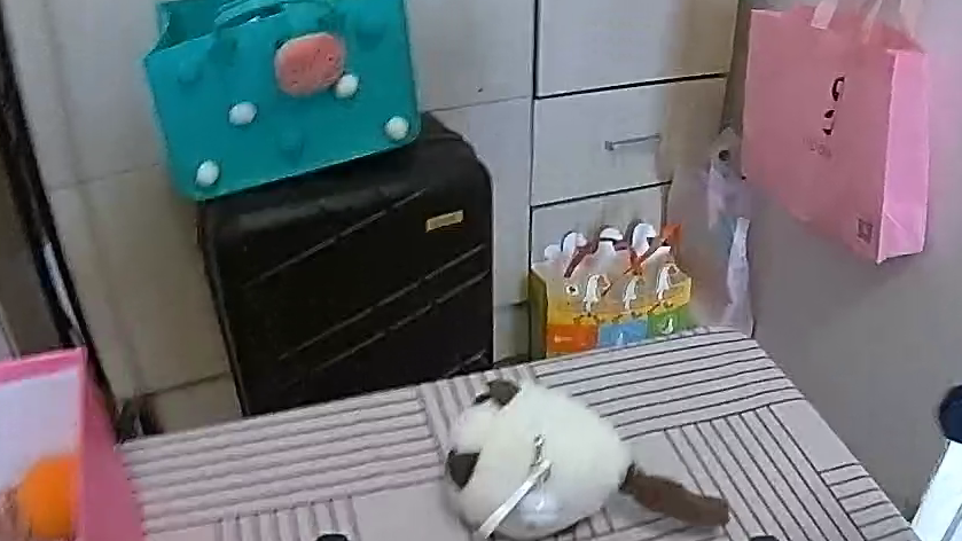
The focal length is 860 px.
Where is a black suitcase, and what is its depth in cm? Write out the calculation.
Pixel: (347, 279)
Edge pixels: (214, 303), (491, 233)
Span in the image = √((491 - 214)² + (303 - 233)²) = 286 px
True span ≈ 35.2 cm
Depth = focal length × true span / span in the image = 860 × 35.2 / 286 = 105.8 cm
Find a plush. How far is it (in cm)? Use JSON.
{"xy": [532, 460], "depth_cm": 38.7}
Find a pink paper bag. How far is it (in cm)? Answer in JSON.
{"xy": [837, 87], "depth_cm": 99.0}
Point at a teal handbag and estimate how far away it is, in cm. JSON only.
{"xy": [290, 77], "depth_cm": 86.3}
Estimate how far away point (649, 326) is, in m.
1.408
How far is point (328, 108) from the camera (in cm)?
92.4
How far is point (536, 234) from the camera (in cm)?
138.6
